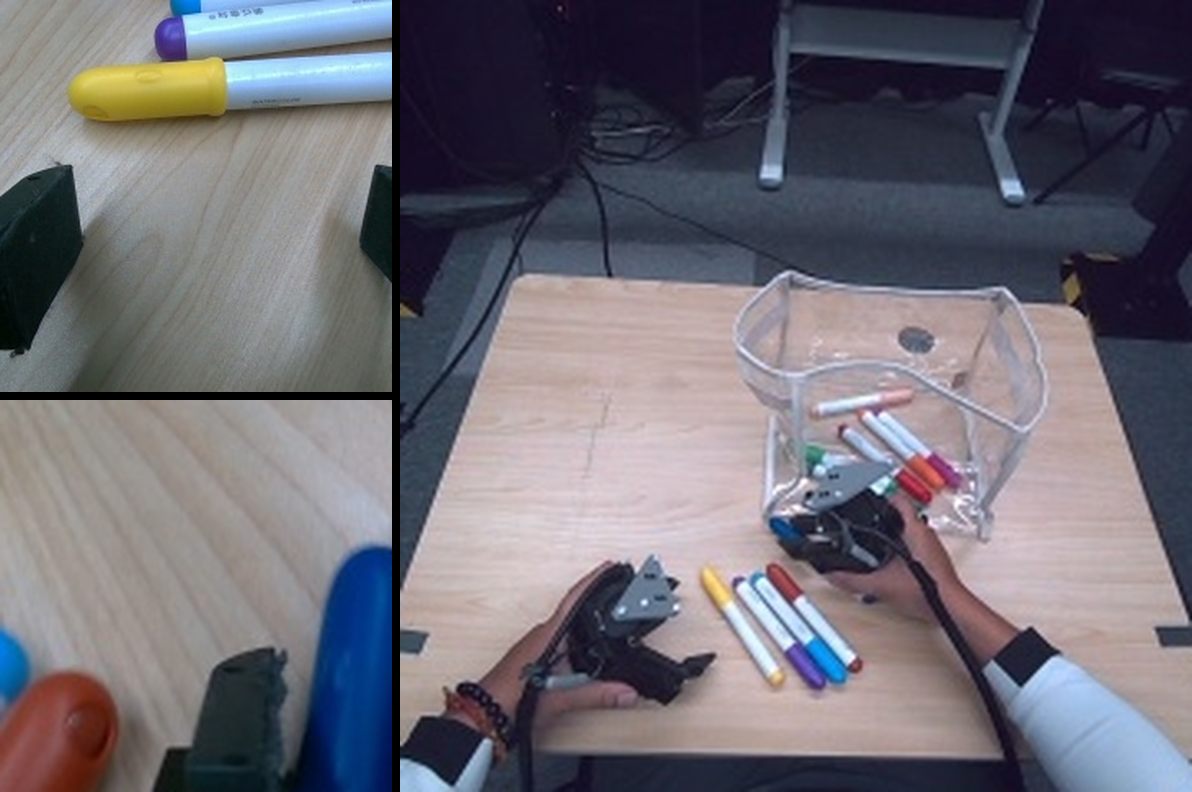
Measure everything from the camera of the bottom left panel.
The surface at (200, 502): more than 6 centimeters from the lens or not?

yes

how much further back is the surface at (73, 541) compared to the dark-blue marker at (360, 692)

Close to 5 centimeters.

From the camera's viewpoint, is the surface at (187, 731) closer in than the surface at (328, 666)?

no

Guess how far the surface at (24, 741) is from the lens.

Looks like 10 centimeters.

